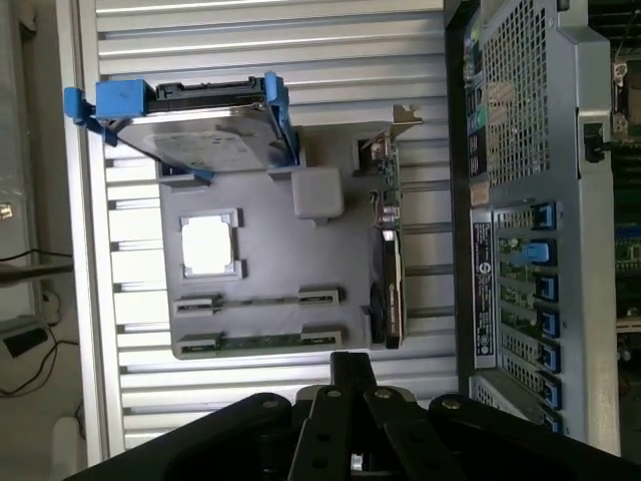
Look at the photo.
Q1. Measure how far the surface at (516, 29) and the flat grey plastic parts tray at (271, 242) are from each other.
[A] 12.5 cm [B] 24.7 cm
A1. B

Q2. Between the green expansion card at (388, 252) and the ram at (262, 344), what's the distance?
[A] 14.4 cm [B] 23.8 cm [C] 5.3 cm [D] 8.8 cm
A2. A

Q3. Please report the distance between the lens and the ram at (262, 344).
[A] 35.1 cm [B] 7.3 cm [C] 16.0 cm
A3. A

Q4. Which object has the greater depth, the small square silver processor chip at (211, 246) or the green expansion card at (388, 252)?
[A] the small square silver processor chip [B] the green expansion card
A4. A

